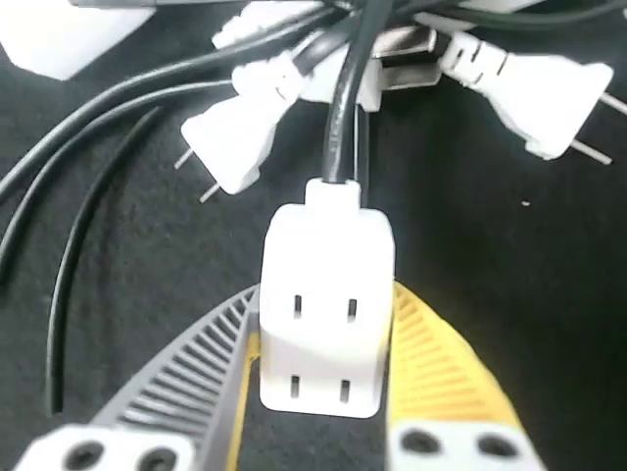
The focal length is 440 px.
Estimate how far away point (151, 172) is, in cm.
14.3
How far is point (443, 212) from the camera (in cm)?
12.9
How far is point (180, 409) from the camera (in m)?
0.081
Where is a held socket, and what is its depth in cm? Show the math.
Location: (328, 285)
Opposite edges: (316, 413), (336, 185)
Apparent size = sqrt((336 - 316)^2 + (413 - 185)^2) = 229 px
True size: about 5.7 cm
Depth = focal length * true size / apparent size = 440 * 5.7 / 229 = 11.0 cm
